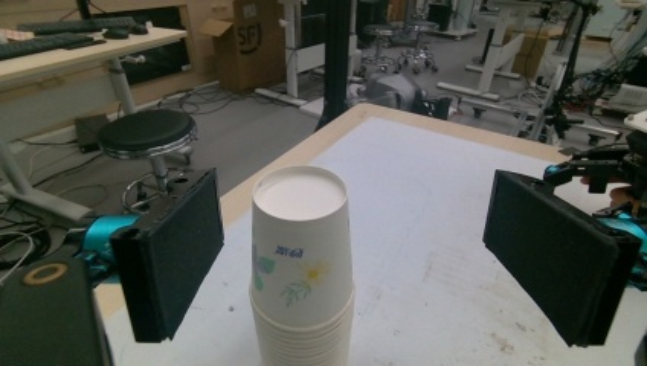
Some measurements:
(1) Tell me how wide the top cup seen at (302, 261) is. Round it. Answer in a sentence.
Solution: Measured across, the top cup seen at (302, 261) comes to 5 centimetres.
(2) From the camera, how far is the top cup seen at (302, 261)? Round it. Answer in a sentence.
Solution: The scene depth at the top cup seen at (302, 261) is 17 centimetres.
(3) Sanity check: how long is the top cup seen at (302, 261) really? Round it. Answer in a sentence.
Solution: The true length of the top cup seen at (302, 261), not its pixel size, is 10 centimetres.
